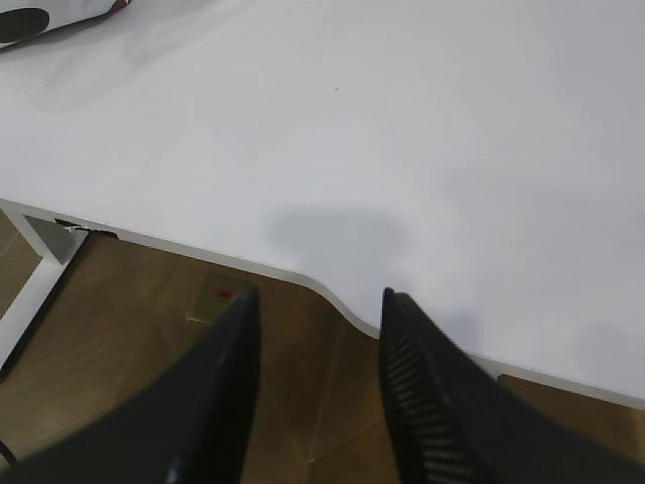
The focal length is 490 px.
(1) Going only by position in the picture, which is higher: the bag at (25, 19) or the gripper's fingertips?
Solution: the bag at (25, 19)
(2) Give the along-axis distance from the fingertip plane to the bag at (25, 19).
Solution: ~0.365 m
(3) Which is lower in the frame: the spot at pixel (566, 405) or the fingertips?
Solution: the spot at pixel (566, 405)
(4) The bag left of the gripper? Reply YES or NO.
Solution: YES
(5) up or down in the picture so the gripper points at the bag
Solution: up
